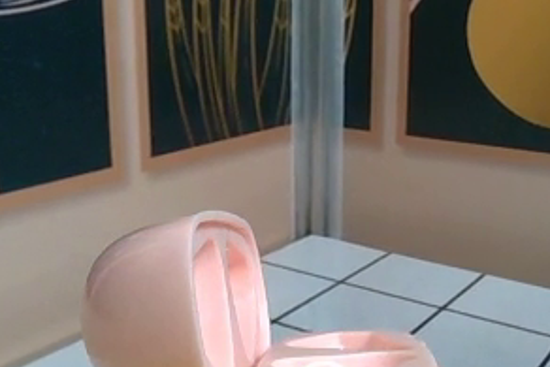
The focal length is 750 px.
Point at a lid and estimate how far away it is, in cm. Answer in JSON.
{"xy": [177, 326], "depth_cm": 7.5}
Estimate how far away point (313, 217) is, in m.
0.84
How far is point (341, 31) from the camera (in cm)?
79.6
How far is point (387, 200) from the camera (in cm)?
81.5
